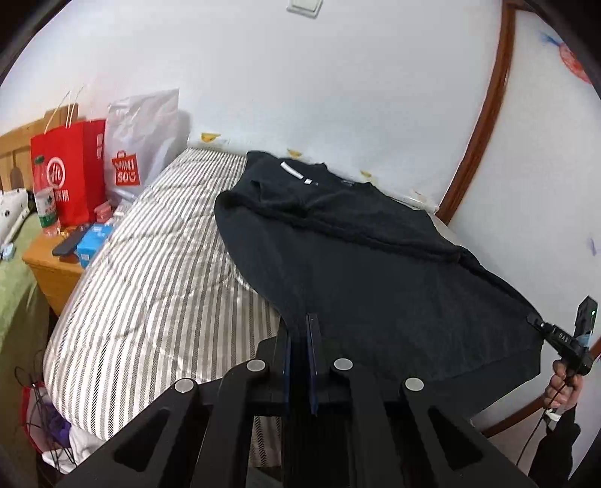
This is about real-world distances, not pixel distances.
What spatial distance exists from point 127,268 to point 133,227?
0.075m

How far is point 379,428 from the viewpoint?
0.155 ft

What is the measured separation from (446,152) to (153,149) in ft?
3.214

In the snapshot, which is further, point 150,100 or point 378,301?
point 150,100

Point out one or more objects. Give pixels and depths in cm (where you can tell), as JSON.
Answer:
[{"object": "black sweatshirt", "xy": [376, 270]}, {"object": "striped bed", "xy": [158, 263], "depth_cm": 20.8}]

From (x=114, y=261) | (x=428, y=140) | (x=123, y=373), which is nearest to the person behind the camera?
(x=123, y=373)

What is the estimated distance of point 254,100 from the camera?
20.21 inches

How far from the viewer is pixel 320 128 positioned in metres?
0.594

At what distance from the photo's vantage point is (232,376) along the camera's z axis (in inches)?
2.72

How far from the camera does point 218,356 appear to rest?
0.159 metres

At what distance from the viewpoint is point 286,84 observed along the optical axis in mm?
495

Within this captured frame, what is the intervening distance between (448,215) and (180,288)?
1003 millimetres

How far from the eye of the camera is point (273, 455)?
4.33 inches

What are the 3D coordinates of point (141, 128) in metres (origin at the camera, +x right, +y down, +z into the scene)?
(-0.366, -0.310, 0.386)

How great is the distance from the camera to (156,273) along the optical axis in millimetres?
198

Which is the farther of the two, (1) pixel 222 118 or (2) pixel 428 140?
(2) pixel 428 140

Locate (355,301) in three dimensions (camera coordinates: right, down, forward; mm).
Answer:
(61, 44, 228)
